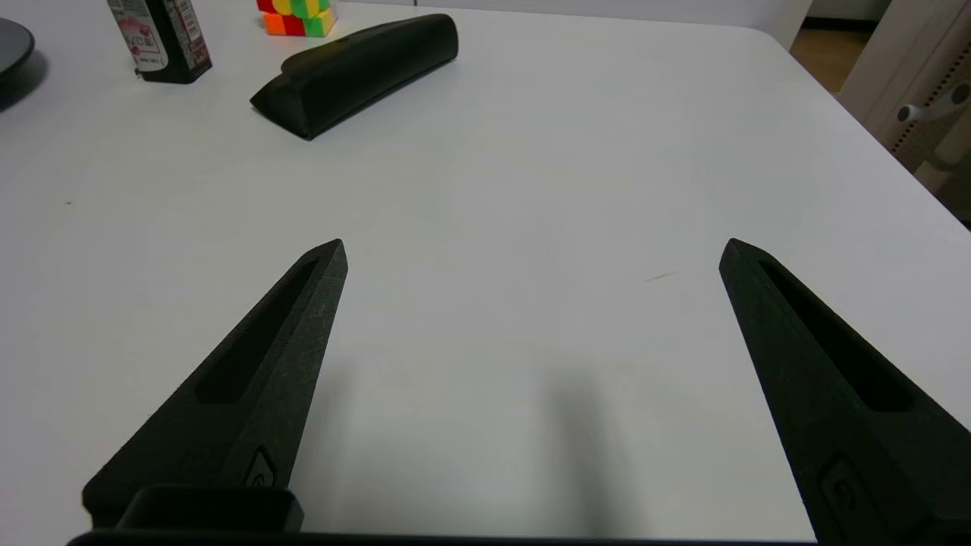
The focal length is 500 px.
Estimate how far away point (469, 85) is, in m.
0.416
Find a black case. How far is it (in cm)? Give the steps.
Pixel: (356, 73)
Endpoints: (339, 38), (374, 102)
Size in the image = √((374 - 339)² + (102 - 38)²) = 73 px
Actual size ≈ 5.0 cm
Depth = focal length × actual size / size in the image = 500 × 5.0 / 73 = 34.2 cm
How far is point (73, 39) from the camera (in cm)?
44.6
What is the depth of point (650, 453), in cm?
18.0
